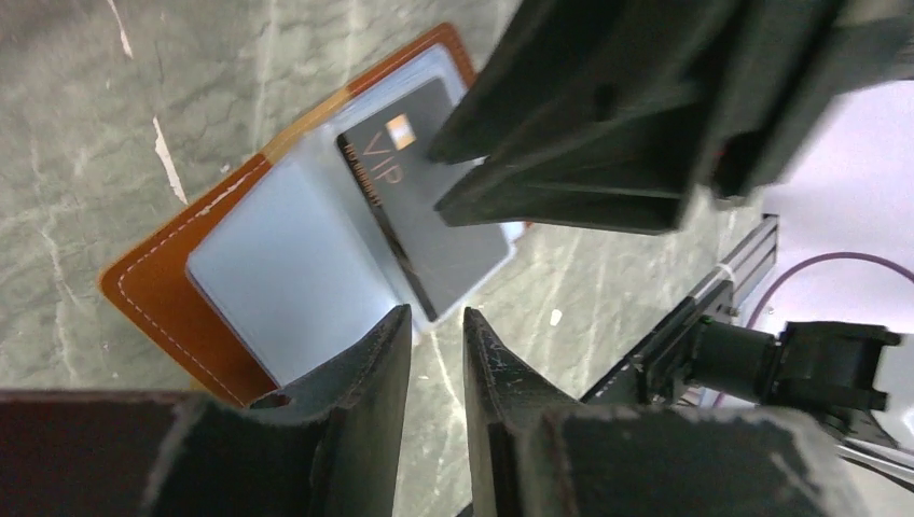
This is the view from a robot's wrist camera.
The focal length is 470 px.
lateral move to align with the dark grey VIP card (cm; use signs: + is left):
-0.3
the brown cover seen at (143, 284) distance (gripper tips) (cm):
8.5
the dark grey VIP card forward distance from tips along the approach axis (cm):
4.6
